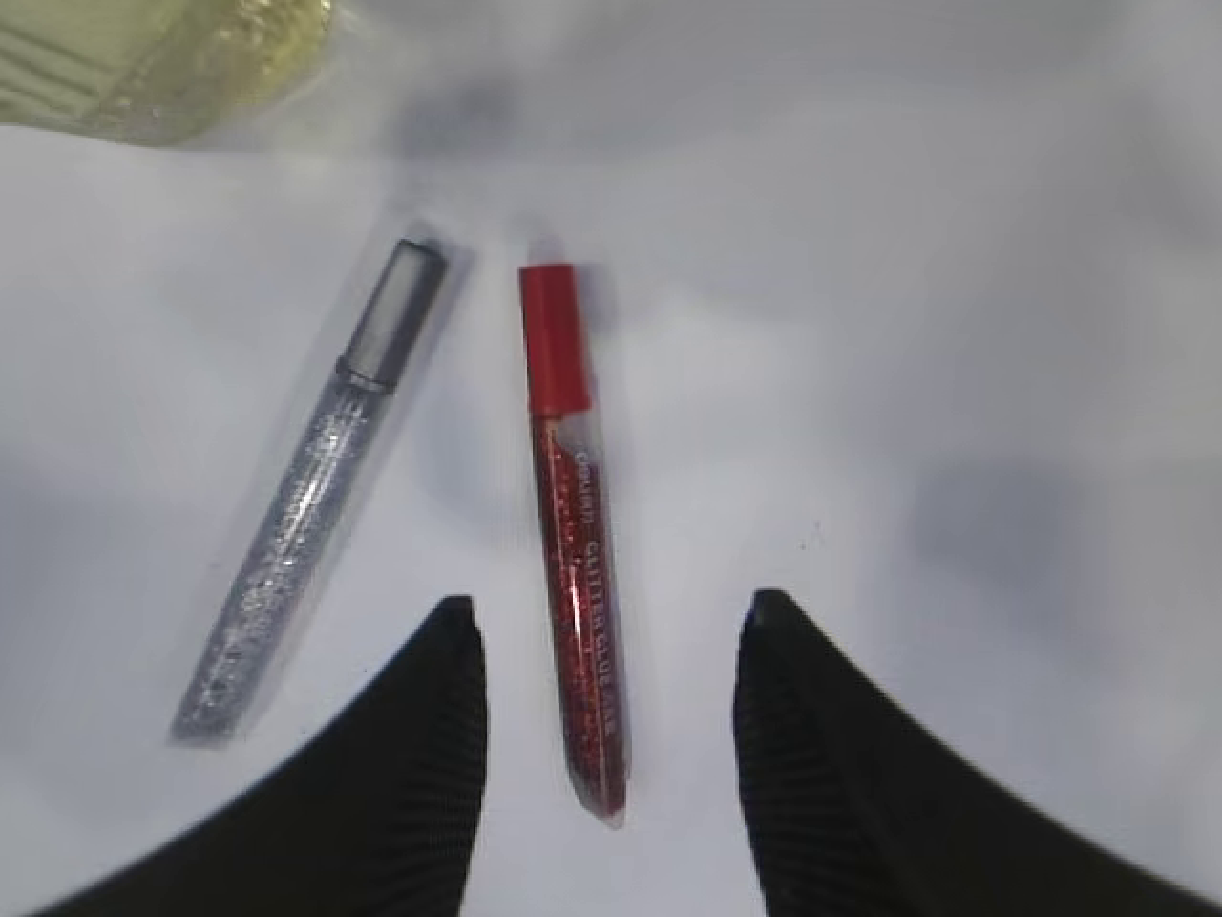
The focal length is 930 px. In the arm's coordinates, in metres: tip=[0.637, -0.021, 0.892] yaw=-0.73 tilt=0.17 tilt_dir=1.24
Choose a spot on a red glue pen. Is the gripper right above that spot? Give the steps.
Red glue pen: at (575, 554)
Going straight down, the gripper lands at: (626, 425)
Error right in the image ≈ -0.010 m
Error up in the image ≈ -0.025 m
Image right, in the arm's axes = (cos(yaw), sin(yaw)) = (cos(-0.73), sin(-0.73)) = (0.745, -0.667)
Image up, in the arm's axes = (-sin(yaw), cos(yaw)) = (0.667, 0.745)
Move = error right × image right + error up × image up = -0.010 × (0.745, -0.667) + (-0.025) × (0.667, 0.745) = (-0.024, -0.012) m
Goal = tip + move = (0.637, -0.021) + (-0.024, -0.012) = (0.613, -0.033) m
Length of the move = √((-0.024)² + (-0.012)²) = 0.027 m
Lined up (within 0.02 m)? 0.027 ≥ 0.02, so no
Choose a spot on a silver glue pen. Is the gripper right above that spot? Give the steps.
Silver glue pen: at (316, 488)
Going straight down, the gripper lands at: (626, 425)
Error right in the image ≈ -0.068 m
Error up in the image ≈ -0.011 m
Image right, in the arm's axes = (cos(yaw), sin(yaw)) = (cos(-0.73), sin(-0.73)) = (0.745, -0.667)
Image up, in the arm's axes = (-sin(yaw), cos(yaw)) = (0.667, 0.745)
Move = error right × image right + error up × image up = -0.068 × (0.745, -0.667) + (-0.011) × (0.667, 0.745) = (-0.058, 0.037) m
Goal = tip + move = (0.637, -0.021) + (-0.058, 0.037) = (0.579, 0.016) m
Length of the move = √((-0.058)² + 0.037²) = 0.069 m
Lined up (within 0.02 m)? 0.069 ≥ 0.02, so no
